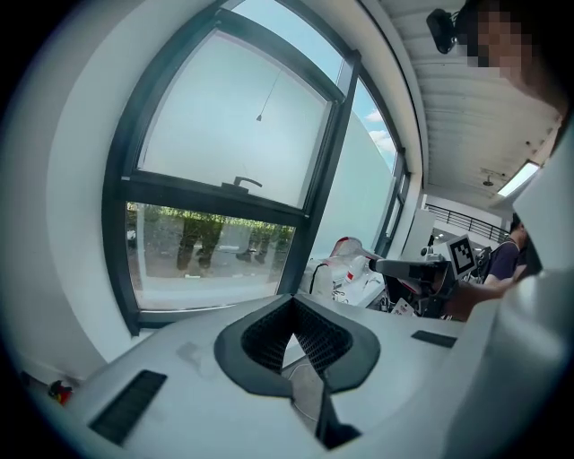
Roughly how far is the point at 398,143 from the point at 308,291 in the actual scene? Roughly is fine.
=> Close to 2501 mm.
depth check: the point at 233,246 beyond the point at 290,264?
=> No
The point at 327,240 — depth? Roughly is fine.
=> Its depth is about 1161 mm.
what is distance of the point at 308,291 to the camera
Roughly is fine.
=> Its depth is about 868 mm.
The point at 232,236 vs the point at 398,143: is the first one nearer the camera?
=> Yes
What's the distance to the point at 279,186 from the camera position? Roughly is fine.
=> It's roughly 684 mm from the lens.
